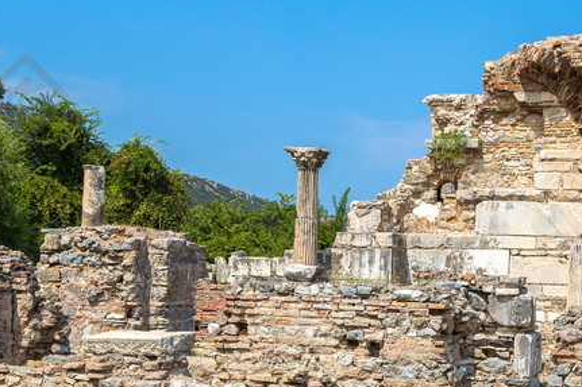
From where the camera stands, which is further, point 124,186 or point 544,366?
point 124,186

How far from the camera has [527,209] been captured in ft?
46.9

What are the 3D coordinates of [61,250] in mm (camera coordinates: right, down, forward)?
(-3361, 865, 13859)

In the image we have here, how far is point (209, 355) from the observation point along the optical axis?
9826 millimetres

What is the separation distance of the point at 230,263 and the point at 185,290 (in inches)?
70.5

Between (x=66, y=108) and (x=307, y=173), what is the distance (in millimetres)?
21652

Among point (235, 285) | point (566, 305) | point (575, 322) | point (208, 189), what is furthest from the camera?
point (208, 189)

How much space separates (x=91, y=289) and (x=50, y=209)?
730 inches

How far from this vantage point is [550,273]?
1389 centimetres

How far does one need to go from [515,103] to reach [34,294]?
26.6ft

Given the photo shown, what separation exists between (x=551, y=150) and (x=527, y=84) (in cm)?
117

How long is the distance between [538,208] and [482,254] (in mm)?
1176

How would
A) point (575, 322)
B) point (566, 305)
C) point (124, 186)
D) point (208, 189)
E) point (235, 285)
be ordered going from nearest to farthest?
point (575, 322)
point (235, 285)
point (566, 305)
point (124, 186)
point (208, 189)

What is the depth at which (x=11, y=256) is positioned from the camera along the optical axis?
13.0m

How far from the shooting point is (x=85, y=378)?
7.25 metres

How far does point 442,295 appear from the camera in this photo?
8.83m

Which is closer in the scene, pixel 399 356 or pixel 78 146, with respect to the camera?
pixel 399 356

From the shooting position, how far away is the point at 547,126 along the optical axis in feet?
47.8

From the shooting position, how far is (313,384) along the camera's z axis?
7.37 metres

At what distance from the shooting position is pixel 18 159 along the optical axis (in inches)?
1184

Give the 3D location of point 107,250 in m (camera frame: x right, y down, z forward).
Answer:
(-2.61, 0.84, 13.40)

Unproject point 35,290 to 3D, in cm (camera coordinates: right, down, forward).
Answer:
(-337, 132, 1251)

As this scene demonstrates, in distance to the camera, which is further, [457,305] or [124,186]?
[124,186]
